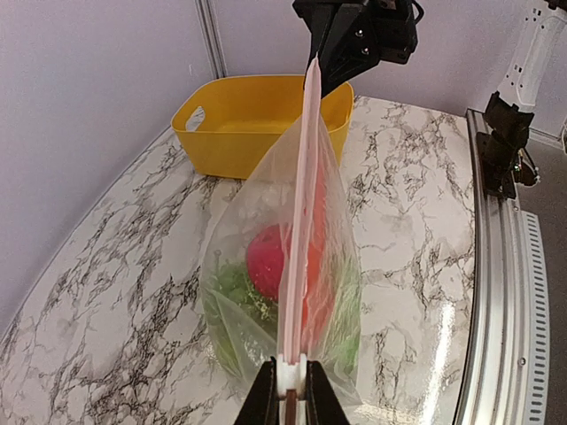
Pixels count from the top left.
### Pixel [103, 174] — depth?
~571 mm

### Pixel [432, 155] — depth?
~541 mm

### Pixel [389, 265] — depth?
~401 mm

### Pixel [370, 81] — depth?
~710 mm

